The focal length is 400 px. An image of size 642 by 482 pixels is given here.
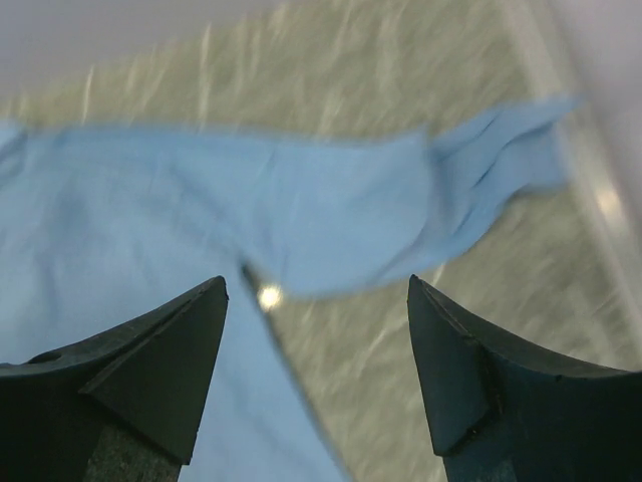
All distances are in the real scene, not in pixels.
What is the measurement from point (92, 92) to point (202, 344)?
46.7 centimetres

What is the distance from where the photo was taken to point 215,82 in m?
0.450

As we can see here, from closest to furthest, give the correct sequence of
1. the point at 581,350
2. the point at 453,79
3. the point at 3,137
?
the point at 581,350
the point at 453,79
the point at 3,137

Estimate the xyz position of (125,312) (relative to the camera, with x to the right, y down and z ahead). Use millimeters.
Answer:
(-221, 80, 424)

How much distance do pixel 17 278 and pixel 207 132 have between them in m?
0.273

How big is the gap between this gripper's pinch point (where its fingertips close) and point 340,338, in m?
0.262

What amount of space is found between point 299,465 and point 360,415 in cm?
7.8

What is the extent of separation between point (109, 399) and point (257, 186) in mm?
368

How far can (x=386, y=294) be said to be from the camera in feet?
1.309

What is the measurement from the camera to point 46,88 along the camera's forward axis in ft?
1.550

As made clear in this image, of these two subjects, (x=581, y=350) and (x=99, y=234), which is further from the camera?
(x=99, y=234)

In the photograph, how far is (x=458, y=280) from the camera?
1.291ft

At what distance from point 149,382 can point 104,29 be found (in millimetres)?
466

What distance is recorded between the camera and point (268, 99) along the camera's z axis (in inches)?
17.34

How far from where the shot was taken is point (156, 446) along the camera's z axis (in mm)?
92

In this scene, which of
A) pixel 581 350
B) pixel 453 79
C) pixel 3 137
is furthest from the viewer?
pixel 3 137

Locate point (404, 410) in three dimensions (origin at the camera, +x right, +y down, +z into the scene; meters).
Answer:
(0.074, 0.167, 0.382)

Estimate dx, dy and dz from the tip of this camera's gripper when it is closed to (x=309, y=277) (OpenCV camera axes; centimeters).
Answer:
(-1.5, 2.1, 26.0)

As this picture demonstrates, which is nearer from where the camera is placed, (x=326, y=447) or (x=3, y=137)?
(x=326, y=447)

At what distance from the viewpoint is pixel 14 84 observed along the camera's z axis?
45.7 cm

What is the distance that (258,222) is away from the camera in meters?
0.423

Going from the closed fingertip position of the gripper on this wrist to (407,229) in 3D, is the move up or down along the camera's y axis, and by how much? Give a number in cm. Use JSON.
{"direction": "up", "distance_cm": 2.9}

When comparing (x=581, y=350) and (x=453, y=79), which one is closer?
(x=581, y=350)

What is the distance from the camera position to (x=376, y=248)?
40.6cm

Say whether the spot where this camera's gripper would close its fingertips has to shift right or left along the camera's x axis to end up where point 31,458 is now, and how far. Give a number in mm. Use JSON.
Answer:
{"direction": "left", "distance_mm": 39}

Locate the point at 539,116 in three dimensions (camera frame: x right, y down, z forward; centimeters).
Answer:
(21.9, -12.7, 40.6)

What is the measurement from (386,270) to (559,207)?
0.185m
